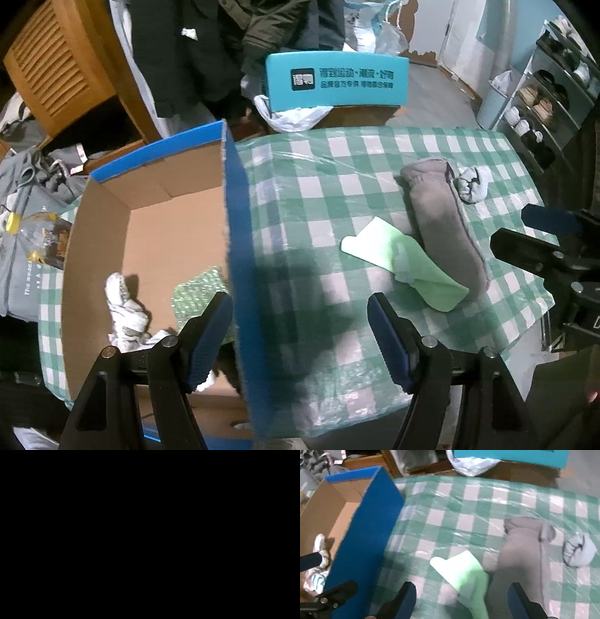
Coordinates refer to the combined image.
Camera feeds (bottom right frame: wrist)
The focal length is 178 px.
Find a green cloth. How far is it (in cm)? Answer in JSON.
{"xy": [469, 582], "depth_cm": 28.6}
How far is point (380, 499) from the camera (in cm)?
29.5
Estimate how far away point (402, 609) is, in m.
0.091
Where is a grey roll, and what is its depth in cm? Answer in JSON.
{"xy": [522, 556], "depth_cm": 25.7}
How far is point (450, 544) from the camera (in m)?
0.324
